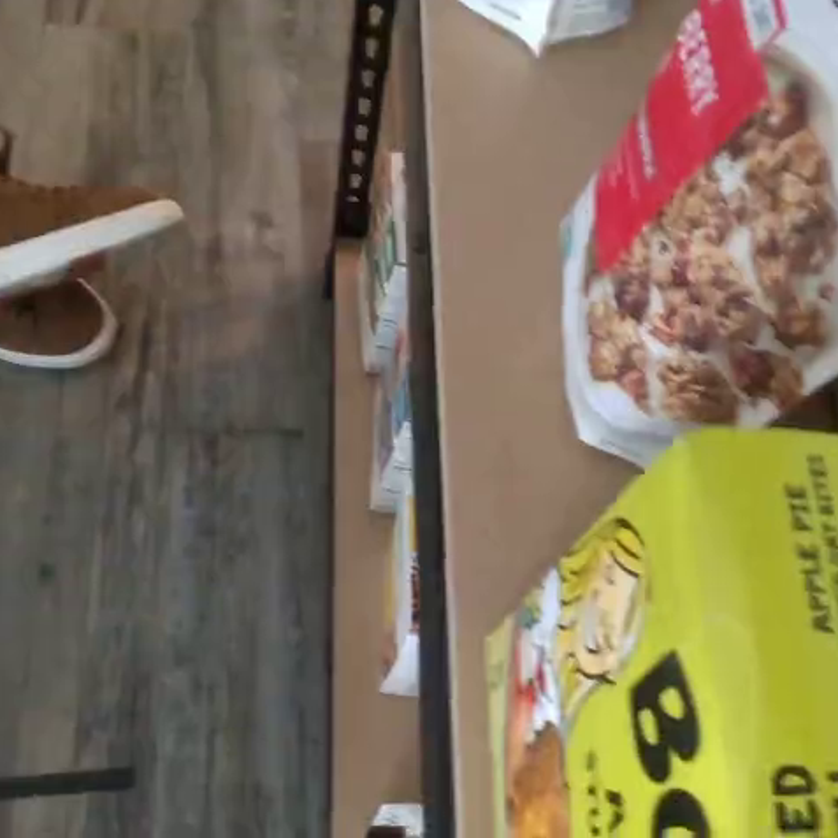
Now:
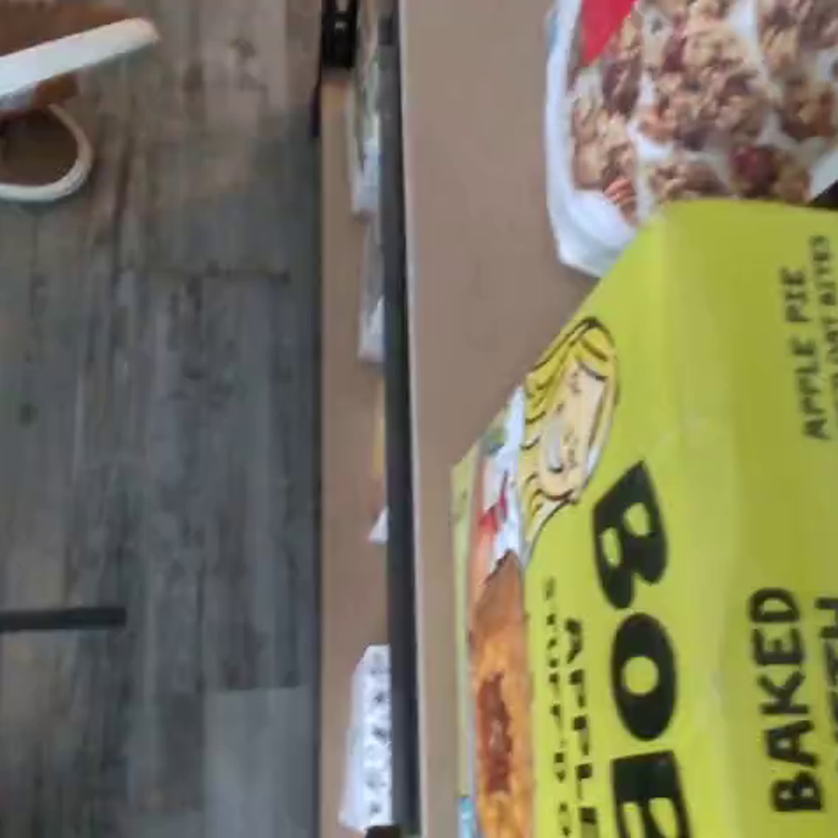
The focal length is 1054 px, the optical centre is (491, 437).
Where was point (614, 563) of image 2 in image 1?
[651, 741]
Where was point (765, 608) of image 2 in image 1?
[784, 782]
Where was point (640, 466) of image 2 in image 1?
[673, 655]
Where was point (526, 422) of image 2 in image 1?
[561, 603]
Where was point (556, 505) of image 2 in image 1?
[593, 683]
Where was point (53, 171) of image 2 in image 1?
[79, 339]
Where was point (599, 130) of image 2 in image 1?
[613, 331]
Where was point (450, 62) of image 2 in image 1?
[474, 266]
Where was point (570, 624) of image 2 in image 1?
[610, 795]
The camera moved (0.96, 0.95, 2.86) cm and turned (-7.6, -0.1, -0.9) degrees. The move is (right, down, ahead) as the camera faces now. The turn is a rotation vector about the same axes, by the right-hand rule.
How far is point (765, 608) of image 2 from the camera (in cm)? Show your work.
Same point in image 1: (784, 782)
Lens distortion: small
Corrected for the turn = (784, 782) rotated by (7.6, 0.1, 0.9) degrees = (772, 637)
Shift in y = 637 − 608 = 29 px
Pixels from centre = 637 − 437 = 200 px
Depth = (focal length × move down − pixels from centre × move ahead) / shift = (1054 × 0.95 − 200 × 2.86) / 29 = (1001.3 − 572) / 29 = 429.3 / 29 = 14.8 cm
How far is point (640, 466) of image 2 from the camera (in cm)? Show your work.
Same point in image 1: (673, 655)
Lens distortion: small
Corrected for the turn = (673, 655) rotated by (7.6, 0.1, 0.9) degrees = (669, 515)
Shift in y = 515 − 466 = 49 px
Pixels from centre = 515 − 437 = 78 px
Depth = (focal length × move down − pixels from centre × move ahead) / shift = (1054 × 0.95 − 78 × 2.86) / 49 = (1001.3 − 223.08) / 49 = 778.22 / 49 = 15.9 cm
